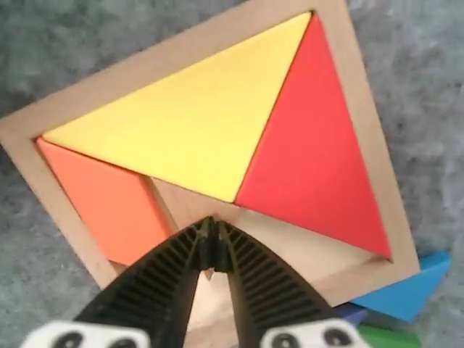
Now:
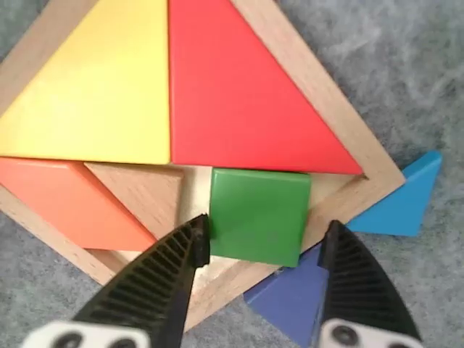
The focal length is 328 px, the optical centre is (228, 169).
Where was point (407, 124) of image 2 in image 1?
[431, 224]
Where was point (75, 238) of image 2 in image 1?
[106, 249]
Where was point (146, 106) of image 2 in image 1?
[234, 146]
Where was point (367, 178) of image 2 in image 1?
[391, 262]
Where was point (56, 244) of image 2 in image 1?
[82, 250]
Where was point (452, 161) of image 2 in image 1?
[455, 264]
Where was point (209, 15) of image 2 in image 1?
[321, 90]
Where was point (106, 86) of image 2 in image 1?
[207, 117]
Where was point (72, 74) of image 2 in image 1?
[180, 97]
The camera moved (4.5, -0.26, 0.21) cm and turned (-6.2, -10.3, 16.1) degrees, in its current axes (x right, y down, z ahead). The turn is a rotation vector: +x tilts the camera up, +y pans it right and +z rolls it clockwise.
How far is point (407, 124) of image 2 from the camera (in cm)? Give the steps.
In image 1: (431, 224)
Lens distortion: small
Corrected for the turn = (431, 224) rotated by (6.2, 10.3, -16.1) degrees = (526, 118)
Disparity in x = 526 - 407 = 119 px
Pixels from centre = 526 - 228 = 298 px
Depth = (focal length * move right - pixels from centre * move ahead) / disparity = (328 * 4.5 - 298 * 0.21) / 119 = (1476 - 62.58) / 119 = 1413.42 / 119 = 11.9 cm
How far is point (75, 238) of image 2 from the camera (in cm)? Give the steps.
In image 1: (106, 249)
Lens distortion: small
Corrected for the turn = (106, 249) rotated by (6.2, 10.3, -16.1) degrees = (191, 231)
Disparity in x = 191 - 75 = 116 px
Pixels from centre = 191 - 228 = -37 px
Depth = (focal length * move right - pixels from centre * move ahead) / disparity = (328 * 4.5 - (-37) * 0.21) / 116 = (1476 - (-7.77)) / 116 = 1483.77 / 116 = 12.8 cm
